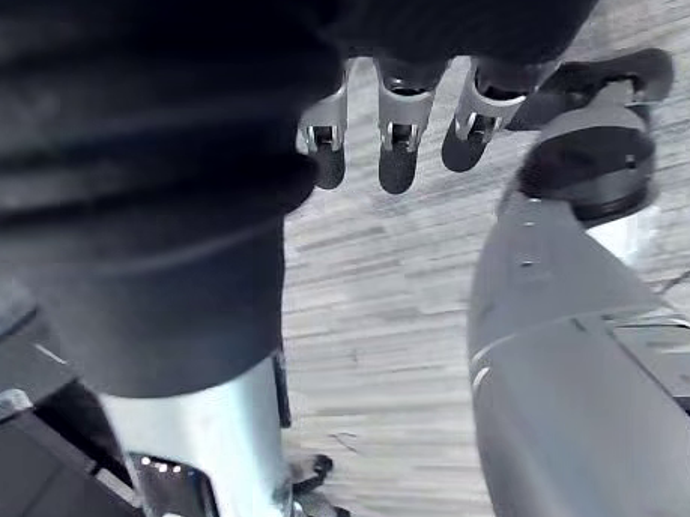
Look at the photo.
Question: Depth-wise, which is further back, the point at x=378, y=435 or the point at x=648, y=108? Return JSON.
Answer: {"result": "point at x=378, y=435"}

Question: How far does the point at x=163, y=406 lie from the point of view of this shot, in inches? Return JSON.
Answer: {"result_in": 4.0}

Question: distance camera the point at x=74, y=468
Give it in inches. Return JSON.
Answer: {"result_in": 44.7}

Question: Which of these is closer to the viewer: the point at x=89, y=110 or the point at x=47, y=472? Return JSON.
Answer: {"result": "point at x=89, y=110"}

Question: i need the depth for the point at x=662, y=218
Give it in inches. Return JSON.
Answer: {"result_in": 25.7}

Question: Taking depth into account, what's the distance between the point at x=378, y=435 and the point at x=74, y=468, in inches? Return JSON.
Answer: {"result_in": 31.7}

